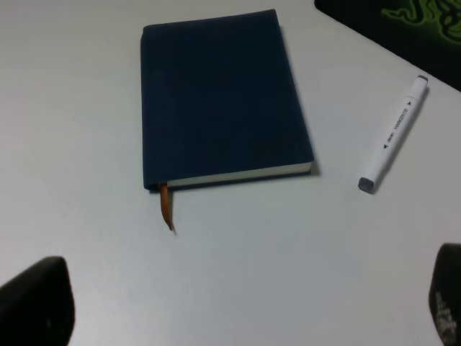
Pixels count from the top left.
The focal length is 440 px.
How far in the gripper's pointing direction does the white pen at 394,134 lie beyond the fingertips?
around 300 millimeters
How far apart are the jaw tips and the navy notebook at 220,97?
around 333 millimeters
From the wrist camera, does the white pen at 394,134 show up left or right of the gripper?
right
